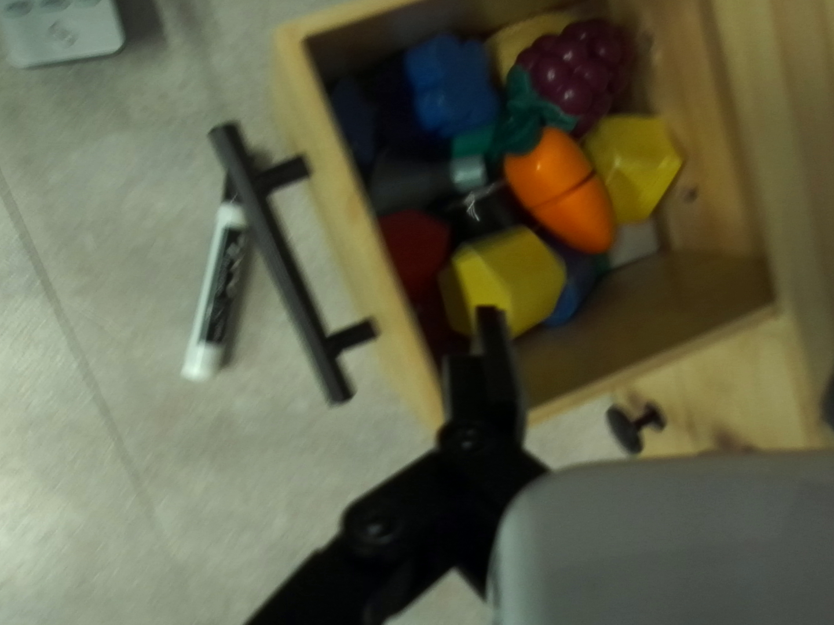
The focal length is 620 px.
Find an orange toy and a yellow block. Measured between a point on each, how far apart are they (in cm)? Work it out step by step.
Orange toy: pixel (558, 187), depth ≈ 28.0 cm
Yellow block: pixel (627, 144), depth ≈ 29.5 cm
Gap across the image ≈ 4.4 cm
Depth gap = 29.5 - 28.0 = 1.5 cm
Straight-line distance = sqrt(gap across the image^2 + depth gap^2) = sqrt(4.4^2 + 1.5^2) = 4.6 cm
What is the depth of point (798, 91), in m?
0.213
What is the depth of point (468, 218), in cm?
30.0
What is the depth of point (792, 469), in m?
0.079
